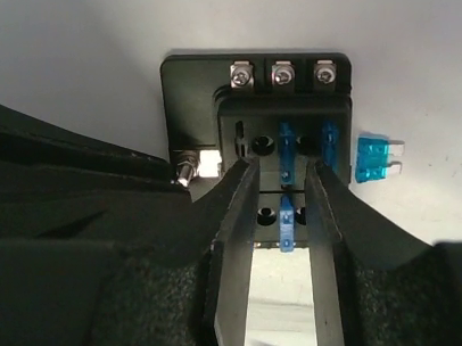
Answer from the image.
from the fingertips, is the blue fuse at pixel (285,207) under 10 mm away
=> Nope
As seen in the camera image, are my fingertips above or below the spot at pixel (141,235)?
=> Above
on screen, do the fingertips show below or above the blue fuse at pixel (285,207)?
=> Above
